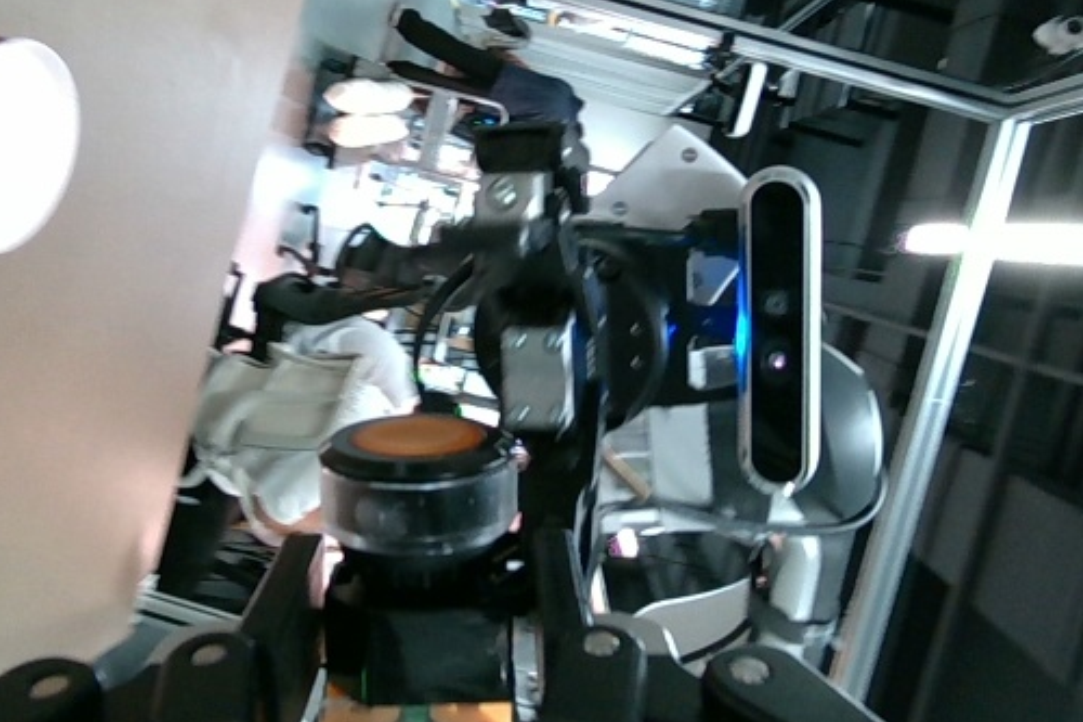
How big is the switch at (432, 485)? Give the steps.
Actual span ≈ 3.6 cm
Opposite edges: (321, 485), (516, 485)
Span in pixels = 516 - 321 = 195 px
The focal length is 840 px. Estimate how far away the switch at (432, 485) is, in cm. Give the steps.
Depth = focal length · actual span / span in pixels = 840 · 3.6 / 195 = 15.5 cm
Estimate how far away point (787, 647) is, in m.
0.40
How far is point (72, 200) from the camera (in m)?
0.88
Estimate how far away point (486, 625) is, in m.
0.15
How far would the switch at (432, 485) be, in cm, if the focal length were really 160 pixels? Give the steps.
Depth = focal length · actual span / span in pixels = 160 · 3.6 / 195 = 3.0 cm
